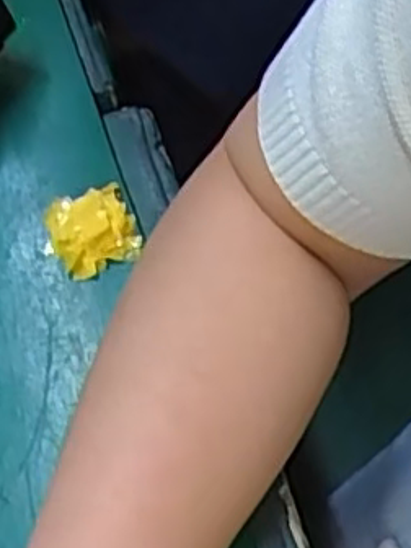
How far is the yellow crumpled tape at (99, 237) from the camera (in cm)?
44.0
